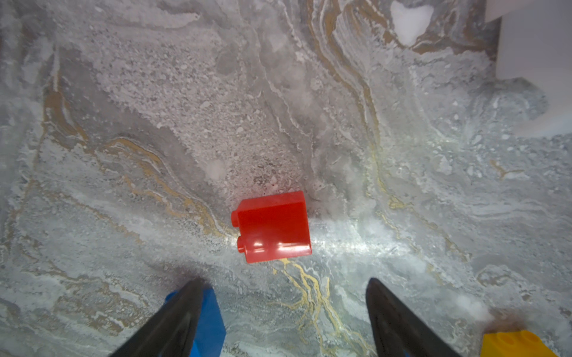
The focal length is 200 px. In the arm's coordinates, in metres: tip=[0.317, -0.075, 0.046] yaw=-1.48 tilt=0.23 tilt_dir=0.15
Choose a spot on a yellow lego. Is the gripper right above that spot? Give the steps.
Yellow lego: at (521, 344)
Spot straight below the gripper: (282, 259)
Gap right in the picture ≈ 0.160 m
Gap up in the picture ≈ -0.063 m
Picture right, in the arm's axes = (cos(yaw), sin(yaw)) = (cos(-1.48), sin(-1.48)) = (0.091, -0.996)
Picture up, in the arm's axes = (-sin(yaw), cos(yaw)) = (0.996, 0.091)
Move = gap right * picture right + gap up * picture up = 0.160 * (0.091, -0.996) + (-0.063) * (0.996, 0.091) = (-0.048, -0.165) m
New position = tip + move = (0.317, -0.075) + (-0.048, -0.165) = (0.269, -0.240) m
Length of the move = sqrt((-0.048)^2 + (-0.165)^2) = 0.172 m
Lined up (within 0.02 m)? 0.172 >= 0.02, so no
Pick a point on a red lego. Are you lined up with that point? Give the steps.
Red lego: at (271, 218)
Spot straight below the gripper: (282, 259)
Gap right in the picture ≈ -0.006 m
Gap up in the picture ≈ 0.025 m
Picture right, in the arm's axes = (cos(yaw), sin(yaw)) = (cos(-1.48), sin(-1.48)) = (0.091, -0.996)
Picture up, in the arm's axes = (-sin(yaw), cos(yaw)) = (0.996, 0.091)
Move = gap right * picture right + gap up * picture up = -0.006 * (0.091, -0.996) + 0.025 * (0.996, 0.091) = (0.024, 0.008) m
New position = tip + move = (0.317, -0.075) + (0.024, 0.008) = (0.341, -0.067) m
Length of the move = sqrt(0.024^2 + 0.008^2) = 0.025 m
Lined up (within 0.02 m)? 0.025 >= 0.02, so no
